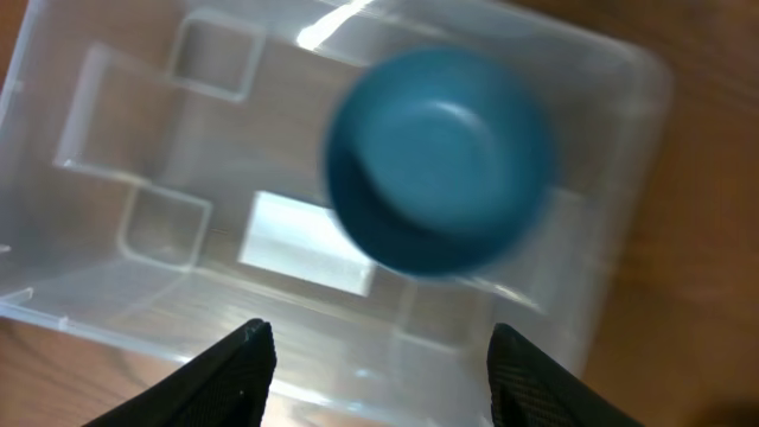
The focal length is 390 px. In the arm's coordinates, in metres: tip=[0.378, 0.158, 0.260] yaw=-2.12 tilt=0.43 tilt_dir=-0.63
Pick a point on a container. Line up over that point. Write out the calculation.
Container: pixel (172, 239)
Where the gripper would land: (367, 260)
Error right in the picture ≈ -0.183 m
Error up in the picture ≈ 0.010 m
Picture right, in the arm's axes = (cos(yaw), sin(yaw)) = (cos(-2.12), sin(-2.12)) = (-0.522, -0.853)
Picture up, in the arm's axes = (-sin(yaw), cos(yaw)) = (0.853, -0.522)
Move = error right · picture right + error up · picture up = -0.183 · (-0.522, -0.853) + 0.010 · (0.853, -0.522) = (0.104, 0.151) m
New position = tip + move = (0.378, 0.158) + (0.104, 0.151) = (0.482, 0.309) m
Length of the move = √(0.104² + 0.151²) = 0.183 m
Lined up before moving (within 0.02 m)? 0.183 ≥ 0.02, so no
